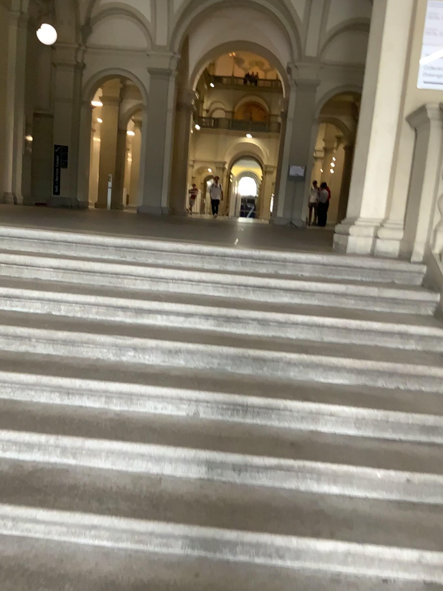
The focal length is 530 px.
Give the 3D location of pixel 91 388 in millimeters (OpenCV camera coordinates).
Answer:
(-619, 442, 2528)

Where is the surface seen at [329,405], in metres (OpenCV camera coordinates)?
(0.52, 0.53, 2.57)

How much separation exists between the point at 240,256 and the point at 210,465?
163cm

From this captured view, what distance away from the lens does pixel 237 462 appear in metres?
2.23

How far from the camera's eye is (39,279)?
10.6 ft

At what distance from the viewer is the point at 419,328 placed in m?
3.02

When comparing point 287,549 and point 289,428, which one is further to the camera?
point 289,428

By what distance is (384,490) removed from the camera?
86.4 inches

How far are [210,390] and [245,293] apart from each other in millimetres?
820

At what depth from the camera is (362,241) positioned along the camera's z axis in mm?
4031

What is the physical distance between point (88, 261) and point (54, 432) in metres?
1.40

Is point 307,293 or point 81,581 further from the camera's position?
point 307,293

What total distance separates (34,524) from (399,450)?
1524mm

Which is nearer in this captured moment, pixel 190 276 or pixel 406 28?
pixel 190 276

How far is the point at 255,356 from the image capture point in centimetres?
283

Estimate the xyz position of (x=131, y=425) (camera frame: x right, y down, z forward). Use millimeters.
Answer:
(-398, 573, 2343)

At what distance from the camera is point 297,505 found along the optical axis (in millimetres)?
2083

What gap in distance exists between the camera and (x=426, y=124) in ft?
11.5

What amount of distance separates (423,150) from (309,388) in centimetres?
191

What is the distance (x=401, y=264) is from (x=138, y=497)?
2.50 meters

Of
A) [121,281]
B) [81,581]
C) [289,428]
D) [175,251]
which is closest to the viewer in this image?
[81,581]

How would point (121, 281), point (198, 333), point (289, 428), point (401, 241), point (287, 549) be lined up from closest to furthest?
point (287, 549)
point (289, 428)
point (198, 333)
point (121, 281)
point (401, 241)

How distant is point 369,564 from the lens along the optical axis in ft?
6.19
